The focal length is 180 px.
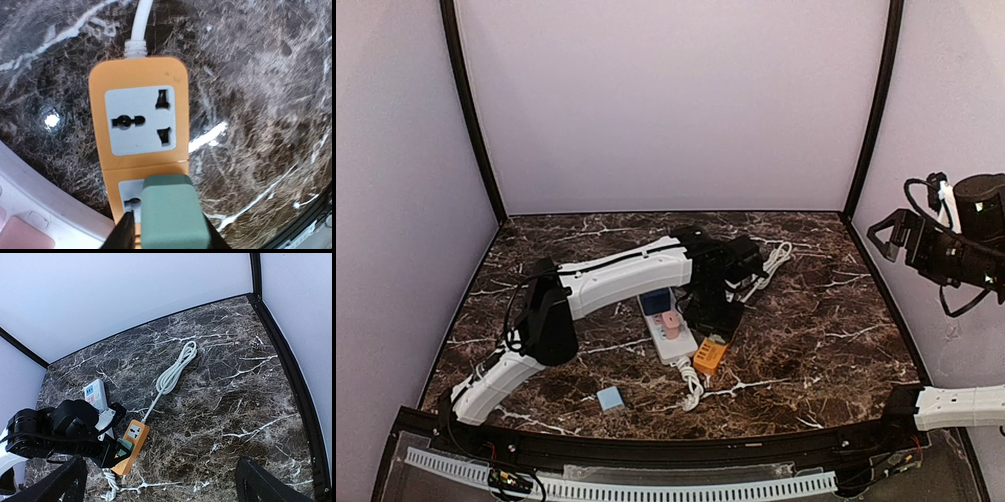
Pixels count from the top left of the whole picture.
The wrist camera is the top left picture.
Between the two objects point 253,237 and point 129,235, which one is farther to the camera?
point 253,237

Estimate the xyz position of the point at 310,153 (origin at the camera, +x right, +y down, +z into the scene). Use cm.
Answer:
(17.9, 3.4, 16.1)

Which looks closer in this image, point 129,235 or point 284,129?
point 129,235

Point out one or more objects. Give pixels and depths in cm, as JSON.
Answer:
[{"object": "orange power strip", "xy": [137, 72], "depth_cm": 8.0}, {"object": "green plug", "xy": [168, 208], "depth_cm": 7.0}, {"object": "marble table", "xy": [259, 103], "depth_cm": 13.1}]

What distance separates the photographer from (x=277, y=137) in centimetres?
14.3

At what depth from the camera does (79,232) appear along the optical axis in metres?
0.100

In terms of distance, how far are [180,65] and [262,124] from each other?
9.8 centimetres

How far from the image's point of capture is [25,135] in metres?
0.107

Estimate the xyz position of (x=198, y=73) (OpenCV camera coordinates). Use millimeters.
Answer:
(25, -35, 117)

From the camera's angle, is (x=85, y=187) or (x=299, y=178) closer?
(x=85, y=187)

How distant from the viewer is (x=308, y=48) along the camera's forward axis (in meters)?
0.126

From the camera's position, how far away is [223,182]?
0.144 metres

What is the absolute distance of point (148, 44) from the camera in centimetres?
10.7

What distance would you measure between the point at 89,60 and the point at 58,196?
99 mm

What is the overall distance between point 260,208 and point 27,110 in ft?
0.795

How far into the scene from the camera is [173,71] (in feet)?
0.271

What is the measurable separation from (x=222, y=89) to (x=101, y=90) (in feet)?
0.278

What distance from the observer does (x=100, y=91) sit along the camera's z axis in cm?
8.0
